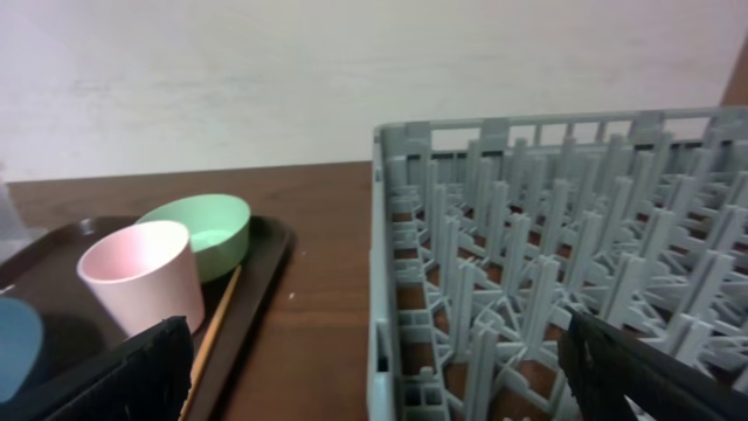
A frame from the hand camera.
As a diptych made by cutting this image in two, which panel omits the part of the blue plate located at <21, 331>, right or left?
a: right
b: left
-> a
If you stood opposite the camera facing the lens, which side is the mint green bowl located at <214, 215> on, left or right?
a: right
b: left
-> a
